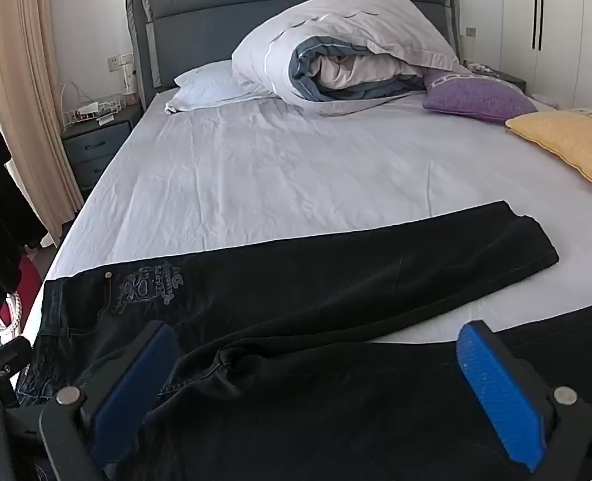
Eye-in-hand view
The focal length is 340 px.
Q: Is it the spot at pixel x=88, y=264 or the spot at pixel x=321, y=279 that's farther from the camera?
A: Out of the spot at pixel x=88, y=264 and the spot at pixel x=321, y=279, the one further from the camera is the spot at pixel x=88, y=264.
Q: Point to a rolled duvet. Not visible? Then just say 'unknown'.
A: x=343, y=45
